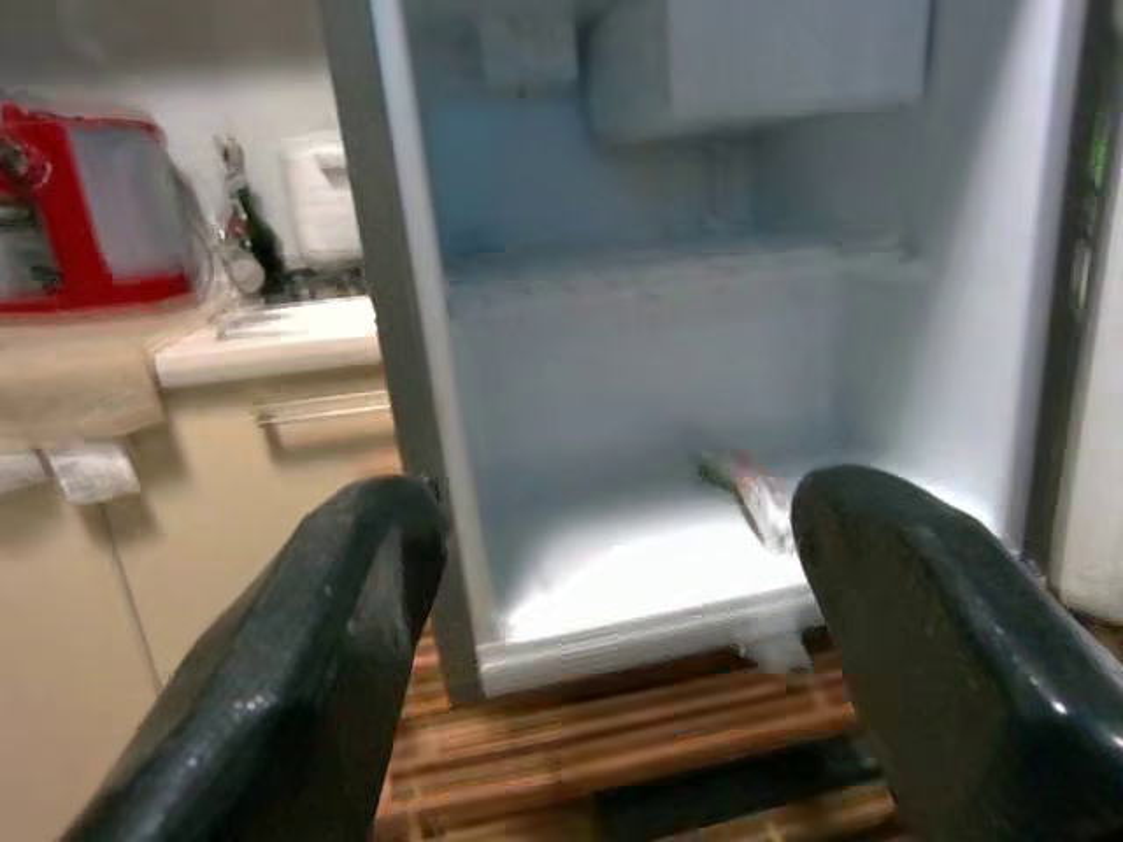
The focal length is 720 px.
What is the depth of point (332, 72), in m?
0.316
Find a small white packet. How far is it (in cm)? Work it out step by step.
Position in the image: (95, 472)
Edges: (87, 443), (98, 502)
Size in the image = sqrt((98 - 87)^2 + (502 - 443)^2) = 60 px
Physical size ≈ 6.7 cm
Distance = focal length * physical size / size in the image = 720 * 6.7 / 60 = 80.4 cm
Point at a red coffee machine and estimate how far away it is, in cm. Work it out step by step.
Position in the image: (95, 235)
Edges: (95, 114), (95, 307)
Size in the image = 307 - 114 = 193 px
Physical size ≈ 25.7 cm
Distance = focal length * physical size / size in the image = 720 * 25.7 / 193 = 95.9 cm
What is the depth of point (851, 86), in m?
0.462
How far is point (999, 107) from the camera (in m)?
0.426
